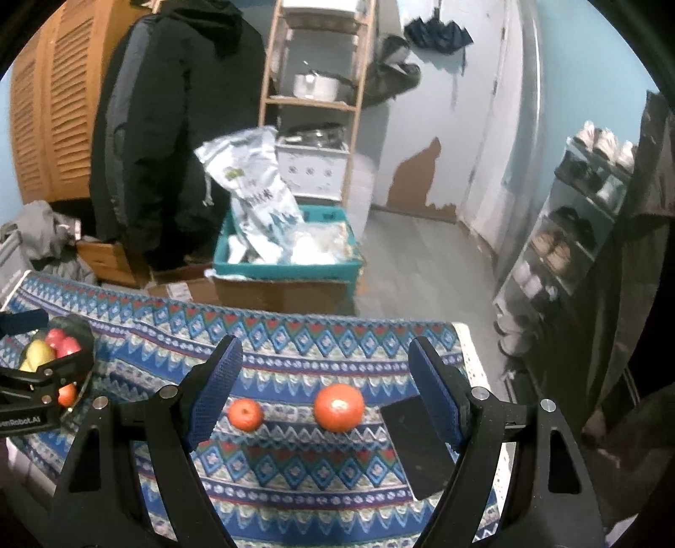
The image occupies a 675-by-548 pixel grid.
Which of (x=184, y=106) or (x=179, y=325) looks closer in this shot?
(x=179, y=325)

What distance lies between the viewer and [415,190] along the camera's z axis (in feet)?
5.409

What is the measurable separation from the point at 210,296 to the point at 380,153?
2.959ft

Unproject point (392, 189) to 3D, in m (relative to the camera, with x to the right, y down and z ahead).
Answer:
(0.448, -0.562, 1.653)

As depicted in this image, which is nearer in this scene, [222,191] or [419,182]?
[222,191]

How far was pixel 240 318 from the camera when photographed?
41.3 cm

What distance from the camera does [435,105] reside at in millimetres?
1261

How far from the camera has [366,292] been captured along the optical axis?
109.2 cm

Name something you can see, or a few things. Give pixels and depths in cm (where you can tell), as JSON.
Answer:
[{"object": "shoe rack", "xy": [589, 226]}, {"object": "small orange", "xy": [246, 415], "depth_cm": 27.8}, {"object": "teal bin", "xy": [290, 261], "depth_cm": 62.6}, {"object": "patterned tablecloth", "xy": [296, 468], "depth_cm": 26.2}, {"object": "black phone", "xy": [421, 447], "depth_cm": 28.4}]

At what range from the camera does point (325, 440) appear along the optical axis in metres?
0.300

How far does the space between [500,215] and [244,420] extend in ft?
5.756

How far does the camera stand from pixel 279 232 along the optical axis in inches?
25.14

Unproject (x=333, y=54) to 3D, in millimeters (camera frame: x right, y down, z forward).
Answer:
(26, -862, 759)

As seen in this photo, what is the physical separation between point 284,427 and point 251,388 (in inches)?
3.02

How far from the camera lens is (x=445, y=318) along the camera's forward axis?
1013 mm

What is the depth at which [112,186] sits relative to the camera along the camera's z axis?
52.1cm

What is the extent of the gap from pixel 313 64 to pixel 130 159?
76.6cm

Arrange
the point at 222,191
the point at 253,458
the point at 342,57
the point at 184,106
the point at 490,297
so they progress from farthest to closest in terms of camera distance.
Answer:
the point at 490,297 > the point at 342,57 > the point at 222,191 > the point at 184,106 > the point at 253,458
